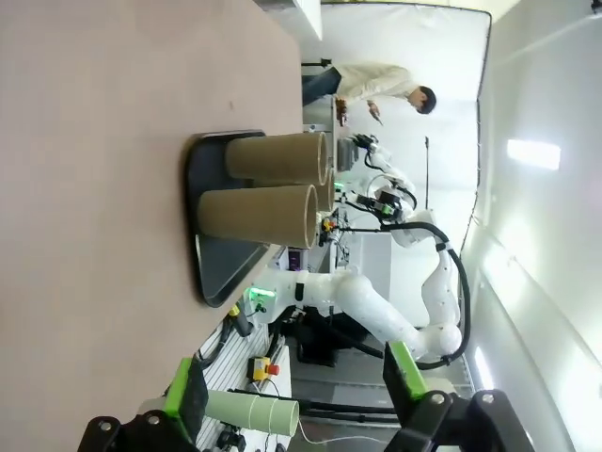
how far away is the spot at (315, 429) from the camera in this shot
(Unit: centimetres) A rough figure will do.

297

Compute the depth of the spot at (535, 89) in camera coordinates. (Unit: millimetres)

2397

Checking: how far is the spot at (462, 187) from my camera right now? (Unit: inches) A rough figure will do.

130

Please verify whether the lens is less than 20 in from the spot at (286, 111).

No.

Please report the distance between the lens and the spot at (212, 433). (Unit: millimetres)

792

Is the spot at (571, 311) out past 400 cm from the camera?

No.

